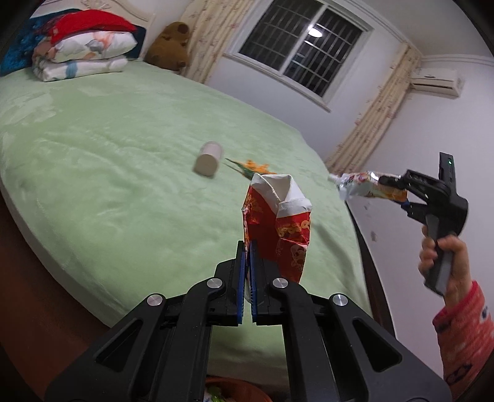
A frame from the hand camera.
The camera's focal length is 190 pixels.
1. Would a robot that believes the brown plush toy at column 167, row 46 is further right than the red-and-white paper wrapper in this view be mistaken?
yes
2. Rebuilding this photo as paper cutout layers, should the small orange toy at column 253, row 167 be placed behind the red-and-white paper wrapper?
yes
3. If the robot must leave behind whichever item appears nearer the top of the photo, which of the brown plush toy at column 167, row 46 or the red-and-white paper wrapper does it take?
the red-and-white paper wrapper
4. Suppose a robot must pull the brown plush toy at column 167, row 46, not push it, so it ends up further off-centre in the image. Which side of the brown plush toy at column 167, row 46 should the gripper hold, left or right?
left
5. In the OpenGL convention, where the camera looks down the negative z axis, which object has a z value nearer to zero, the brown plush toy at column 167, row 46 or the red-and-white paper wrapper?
the red-and-white paper wrapper
